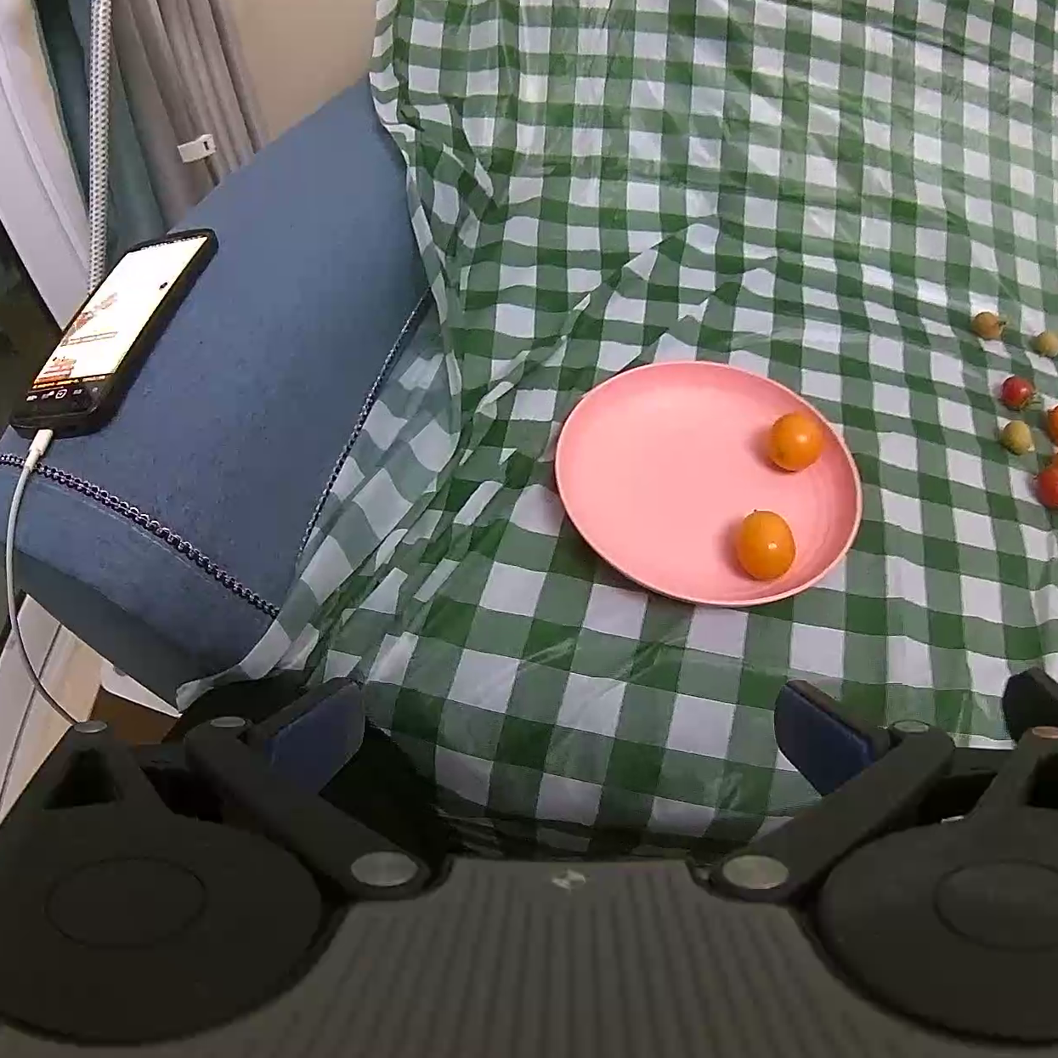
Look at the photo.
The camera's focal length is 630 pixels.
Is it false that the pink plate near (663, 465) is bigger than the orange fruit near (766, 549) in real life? no
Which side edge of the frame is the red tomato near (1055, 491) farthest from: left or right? left
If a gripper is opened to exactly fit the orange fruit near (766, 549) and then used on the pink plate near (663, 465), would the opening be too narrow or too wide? too narrow
